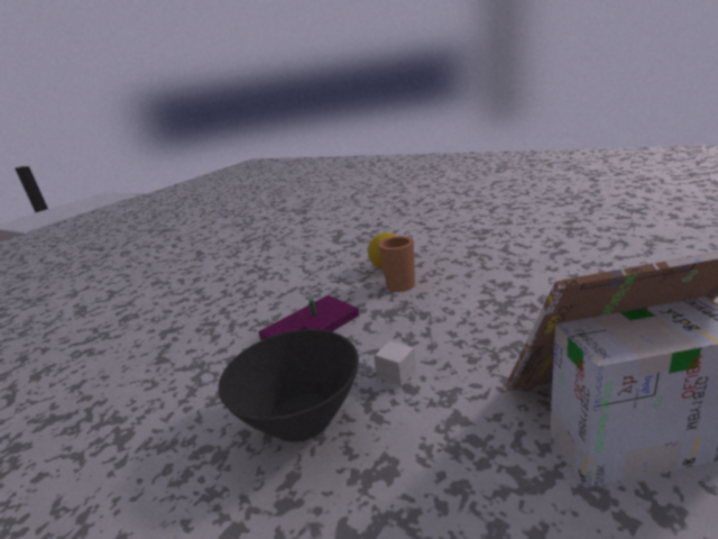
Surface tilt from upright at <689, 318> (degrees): 90
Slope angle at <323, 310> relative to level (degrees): 0
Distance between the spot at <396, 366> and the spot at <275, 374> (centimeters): 8.9
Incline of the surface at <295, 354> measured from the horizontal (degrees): 61
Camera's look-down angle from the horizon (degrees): 24
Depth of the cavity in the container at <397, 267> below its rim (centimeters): 4.0
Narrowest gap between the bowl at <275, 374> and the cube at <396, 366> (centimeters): 2.5
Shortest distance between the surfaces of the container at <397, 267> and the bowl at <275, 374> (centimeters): 13.8
